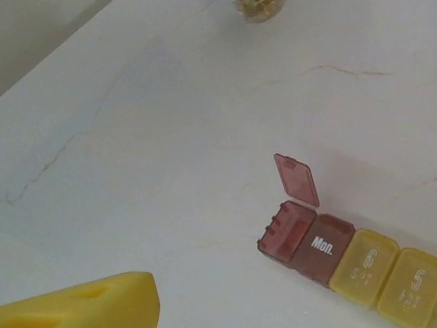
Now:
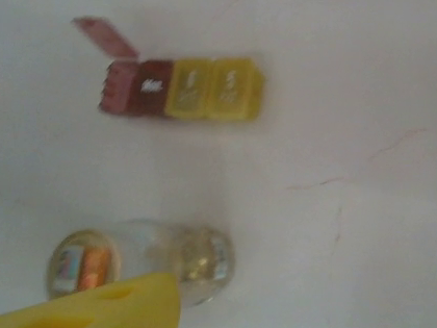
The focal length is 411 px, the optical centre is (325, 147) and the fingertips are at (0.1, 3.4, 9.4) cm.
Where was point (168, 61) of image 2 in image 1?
[348, 225]
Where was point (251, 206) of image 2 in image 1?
out of view
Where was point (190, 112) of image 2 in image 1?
[357, 298]
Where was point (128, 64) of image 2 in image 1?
[304, 209]
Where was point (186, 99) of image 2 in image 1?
[357, 280]
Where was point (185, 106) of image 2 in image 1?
[353, 288]
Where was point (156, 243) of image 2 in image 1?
out of view
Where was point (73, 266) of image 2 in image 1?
out of view
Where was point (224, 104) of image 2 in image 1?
[401, 307]
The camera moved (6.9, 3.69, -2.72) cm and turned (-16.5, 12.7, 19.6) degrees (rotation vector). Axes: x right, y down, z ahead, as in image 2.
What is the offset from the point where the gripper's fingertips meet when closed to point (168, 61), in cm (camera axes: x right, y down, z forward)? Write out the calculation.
Match in image 1: (348, 225)
Lens distortion: small
With the camera's turn undone = (348, 225) rotated by (16.5, -12.7, -19.6) degrees = (262, 111)
Shift in x = 262 - 168 = 94 px
Pixels from centre = 262 - 325 = -63 px
Depth = (focal length * move right - pixels from centre * move ahead) / shift = (411 * 6.9 - (-63) * (-2.72)) / 94 = (2835.9 - 171.36) / 94 = 2664.54 / 94 = 28.3 cm
Right of the camera ≈ -11.0 cm
Down from the camera ≈ -6.0 cm
Offset = (right, down, depth) - fingertips = (-11.0, -6.0, 28.3) - (0.1, 3.4, 9.4) = (-11.1, -9.4, 18.9) cm
Is that point where the fingertips would close? no
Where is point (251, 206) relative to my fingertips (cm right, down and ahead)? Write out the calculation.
Match in image 1: out of view, so can't triangulate
Depth by eye ≈ 26.3 cm
Right of the camera = (x - centre x) * depth / focal length = (251 - 325) * 26.3 / 411 = -4.7 cm
Down from the camera = (y - centre y) * depth / focal length = (206 - 147) * 26.3 / 411 = 3.8 cm
Offset = (right, down, depth) - fingertips = (-4.7, 3.8, 26.3) - (0.1, 3.4, 9.4) = (-4.8, 0.4, 16.9) cm
Is that point where the fingertips would close? no
